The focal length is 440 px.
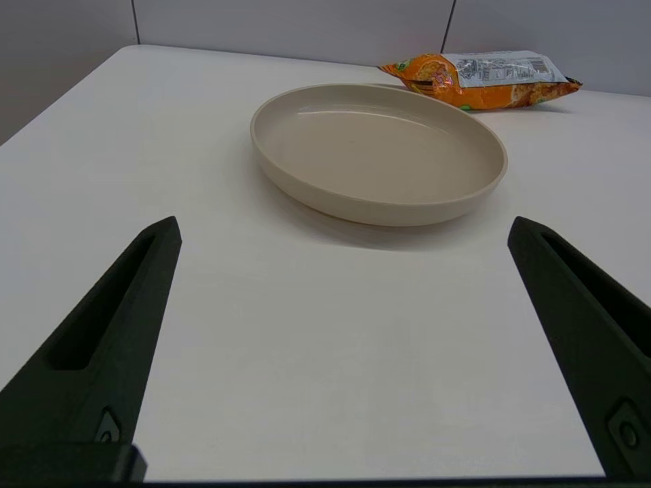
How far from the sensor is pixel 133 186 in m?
0.327

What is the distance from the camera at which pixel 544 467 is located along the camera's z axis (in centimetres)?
19.5

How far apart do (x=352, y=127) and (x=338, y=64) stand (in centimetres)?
20.0

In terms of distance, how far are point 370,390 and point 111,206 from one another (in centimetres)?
21.9

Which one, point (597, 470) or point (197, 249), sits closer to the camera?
point (597, 470)

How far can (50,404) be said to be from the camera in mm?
64

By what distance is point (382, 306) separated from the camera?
0.260m

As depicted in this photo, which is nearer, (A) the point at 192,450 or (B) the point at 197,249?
(A) the point at 192,450

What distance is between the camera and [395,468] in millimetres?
188

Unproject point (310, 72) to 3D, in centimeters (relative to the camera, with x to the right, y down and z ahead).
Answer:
(-1.9, -21.2, 54.5)

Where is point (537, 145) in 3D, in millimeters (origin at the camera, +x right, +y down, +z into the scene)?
(216, -101, 450)

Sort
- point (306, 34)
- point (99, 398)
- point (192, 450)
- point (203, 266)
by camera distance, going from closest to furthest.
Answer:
1. point (99, 398)
2. point (192, 450)
3. point (203, 266)
4. point (306, 34)

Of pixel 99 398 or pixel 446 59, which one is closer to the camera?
pixel 99 398

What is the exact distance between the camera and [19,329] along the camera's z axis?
0.222 meters

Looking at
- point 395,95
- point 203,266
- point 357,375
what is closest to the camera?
point 357,375

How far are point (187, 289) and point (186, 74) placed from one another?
0.343m

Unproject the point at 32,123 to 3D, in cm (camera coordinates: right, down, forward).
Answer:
(-26.3, -10.8, 38.7)

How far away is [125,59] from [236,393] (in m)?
0.475

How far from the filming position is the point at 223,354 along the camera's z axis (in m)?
0.224

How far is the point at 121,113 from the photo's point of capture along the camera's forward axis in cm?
41.4

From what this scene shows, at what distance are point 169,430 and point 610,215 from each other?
1.191 ft

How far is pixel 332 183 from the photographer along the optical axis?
346 mm

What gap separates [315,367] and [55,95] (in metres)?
0.591
